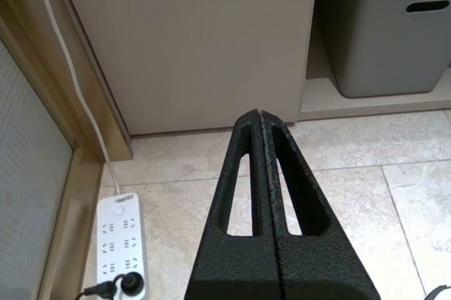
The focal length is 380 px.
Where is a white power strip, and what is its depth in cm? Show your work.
Position in the image: (121, 241)
Opposite edges: (97, 256), (145, 252)
Apparent span = sqrt((145 - 97)**2 + (256 - 252)**2) = 48 px
Real span ~ 9.5 cm
Distance = focal length * real span / apparent span = 380 * 9.5 / 48 = 75.2 cm
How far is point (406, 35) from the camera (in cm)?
77.5
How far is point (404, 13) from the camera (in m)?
0.73
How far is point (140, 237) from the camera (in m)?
0.76
